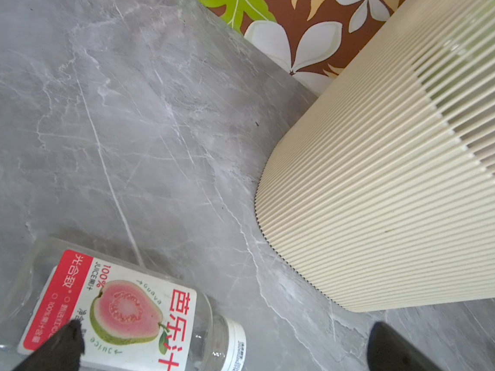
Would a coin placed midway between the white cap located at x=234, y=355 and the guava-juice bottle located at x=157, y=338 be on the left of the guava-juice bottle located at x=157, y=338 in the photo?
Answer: no
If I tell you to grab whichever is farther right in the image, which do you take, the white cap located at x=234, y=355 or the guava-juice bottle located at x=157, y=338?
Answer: the white cap
